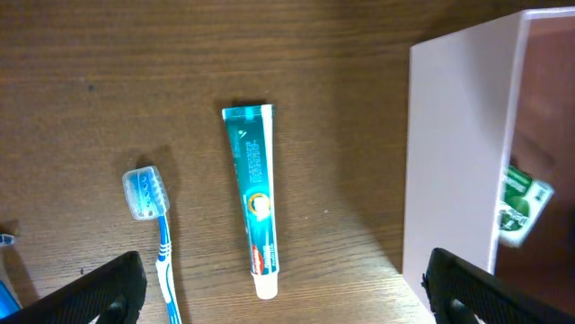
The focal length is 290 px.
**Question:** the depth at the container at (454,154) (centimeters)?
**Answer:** Roughly 16.8 centimeters.

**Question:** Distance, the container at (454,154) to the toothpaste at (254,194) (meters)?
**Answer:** Roughly 0.130 meters.

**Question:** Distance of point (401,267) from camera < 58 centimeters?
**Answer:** Yes.

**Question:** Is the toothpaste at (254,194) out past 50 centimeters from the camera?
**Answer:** No.

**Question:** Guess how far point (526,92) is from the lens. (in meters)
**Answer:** Roughly 0.224 meters.

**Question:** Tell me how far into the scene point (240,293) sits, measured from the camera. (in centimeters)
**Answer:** Roughly 24.5 centimeters.

